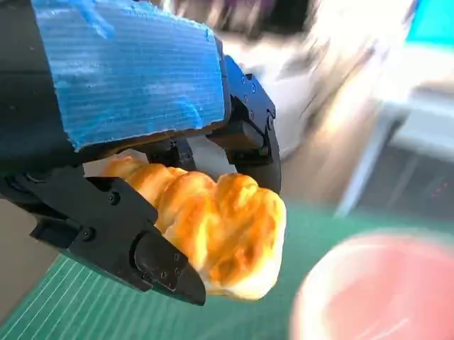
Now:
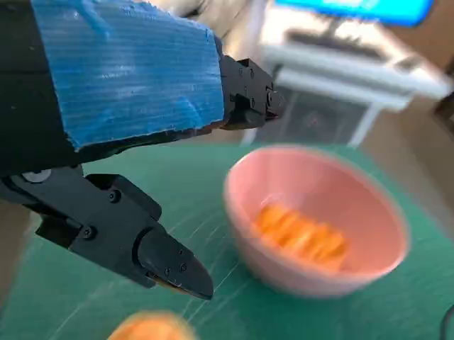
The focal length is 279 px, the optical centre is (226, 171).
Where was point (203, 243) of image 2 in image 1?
out of view
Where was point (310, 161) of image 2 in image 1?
out of view
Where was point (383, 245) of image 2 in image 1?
out of view
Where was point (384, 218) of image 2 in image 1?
out of view
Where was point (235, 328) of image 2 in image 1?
out of view
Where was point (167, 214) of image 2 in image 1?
[208, 304]
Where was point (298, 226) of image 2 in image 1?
out of view
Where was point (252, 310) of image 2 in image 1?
out of view
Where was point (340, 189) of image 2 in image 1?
out of view
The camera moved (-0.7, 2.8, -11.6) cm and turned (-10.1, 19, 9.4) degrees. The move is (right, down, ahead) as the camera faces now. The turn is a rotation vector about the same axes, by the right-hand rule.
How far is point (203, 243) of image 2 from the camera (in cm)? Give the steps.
Same point in image 1: out of view, so can't triangulate
Depth ≈ 34.8 cm
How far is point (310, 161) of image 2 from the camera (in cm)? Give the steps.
Same point in image 1: out of view, so can't triangulate
Depth ≈ 35.8 cm
